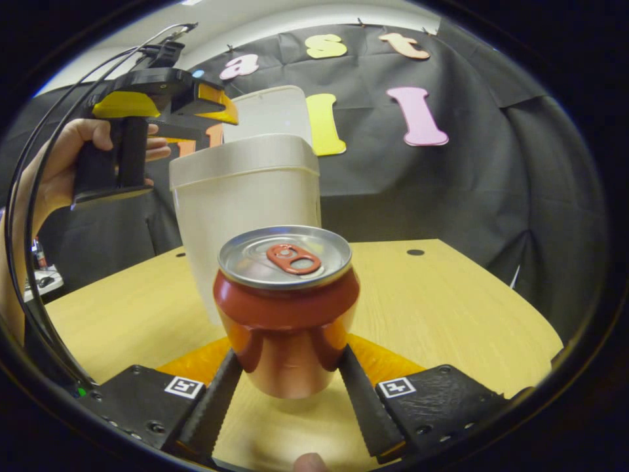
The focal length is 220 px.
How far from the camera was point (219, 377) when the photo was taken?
0.072 meters

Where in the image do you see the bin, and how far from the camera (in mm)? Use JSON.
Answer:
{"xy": [247, 196], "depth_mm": 228}

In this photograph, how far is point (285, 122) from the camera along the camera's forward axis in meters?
0.357

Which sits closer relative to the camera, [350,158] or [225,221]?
[225,221]

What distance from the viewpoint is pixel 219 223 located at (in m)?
0.243

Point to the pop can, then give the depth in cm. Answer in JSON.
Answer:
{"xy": [286, 308], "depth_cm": 7.0}

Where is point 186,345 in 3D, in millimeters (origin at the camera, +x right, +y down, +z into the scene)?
(-193, 190, 235)

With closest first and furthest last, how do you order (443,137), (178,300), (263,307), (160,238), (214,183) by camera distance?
(263,307) → (214,183) → (178,300) → (443,137) → (160,238)

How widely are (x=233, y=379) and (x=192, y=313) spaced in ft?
1.040

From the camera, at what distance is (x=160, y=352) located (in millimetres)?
203

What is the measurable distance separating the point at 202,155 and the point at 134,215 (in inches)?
41.63

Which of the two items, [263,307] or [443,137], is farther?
[443,137]

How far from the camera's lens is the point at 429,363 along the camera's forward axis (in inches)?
7.18

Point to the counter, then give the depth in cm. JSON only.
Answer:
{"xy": [447, 308], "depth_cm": 29.0}

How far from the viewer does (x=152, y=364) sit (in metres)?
0.172

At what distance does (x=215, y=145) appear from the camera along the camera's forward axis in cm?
78.3

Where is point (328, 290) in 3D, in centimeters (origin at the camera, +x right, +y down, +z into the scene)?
(0.6, 2.3, 7.7)

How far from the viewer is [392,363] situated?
89 mm

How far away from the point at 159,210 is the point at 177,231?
0.191 m

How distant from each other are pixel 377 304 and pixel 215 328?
284 mm
